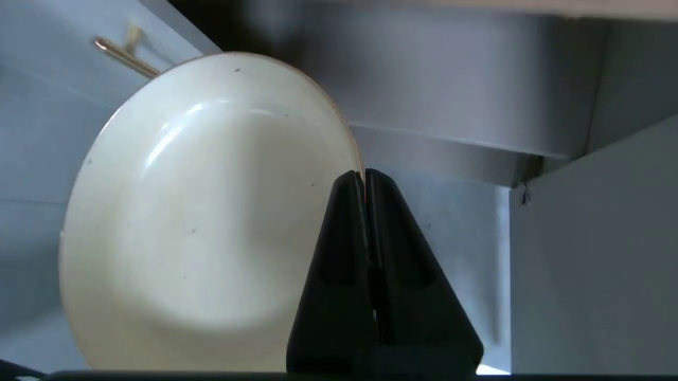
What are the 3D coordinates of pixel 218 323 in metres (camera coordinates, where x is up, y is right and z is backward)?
(-0.064, -0.058, -0.167)

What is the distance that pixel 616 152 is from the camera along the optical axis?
0.340 m

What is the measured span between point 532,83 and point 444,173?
30.2 centimetres

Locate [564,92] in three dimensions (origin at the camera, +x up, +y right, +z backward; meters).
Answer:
(0.126, 0.289, -0.441)

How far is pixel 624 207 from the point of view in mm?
307

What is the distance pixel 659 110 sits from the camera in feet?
0.973

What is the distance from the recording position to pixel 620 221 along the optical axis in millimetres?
312

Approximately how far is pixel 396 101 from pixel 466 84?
96 millimetres

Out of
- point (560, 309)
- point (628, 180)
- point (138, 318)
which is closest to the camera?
point (138, 318)

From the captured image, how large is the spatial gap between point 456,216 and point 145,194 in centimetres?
74.3

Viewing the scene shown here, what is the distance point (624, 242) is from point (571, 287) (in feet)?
0.403

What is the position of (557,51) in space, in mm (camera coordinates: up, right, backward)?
(181, 284, -445)

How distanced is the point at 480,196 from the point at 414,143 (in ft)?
0.681

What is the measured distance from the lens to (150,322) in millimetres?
166

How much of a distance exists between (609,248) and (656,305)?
0.262 ft

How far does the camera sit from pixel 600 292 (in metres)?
0.332

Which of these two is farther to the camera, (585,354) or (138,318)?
(585,354)

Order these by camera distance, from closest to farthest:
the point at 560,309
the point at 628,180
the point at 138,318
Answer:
the point at 138,318 → the point at 628,180 → the point at 560,309

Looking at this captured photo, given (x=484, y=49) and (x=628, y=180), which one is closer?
(x=628, y=180)

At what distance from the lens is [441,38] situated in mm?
483

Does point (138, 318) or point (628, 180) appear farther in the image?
point (628, 180)

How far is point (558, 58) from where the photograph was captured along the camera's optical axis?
445mm

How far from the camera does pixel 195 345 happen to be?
0.536 ft
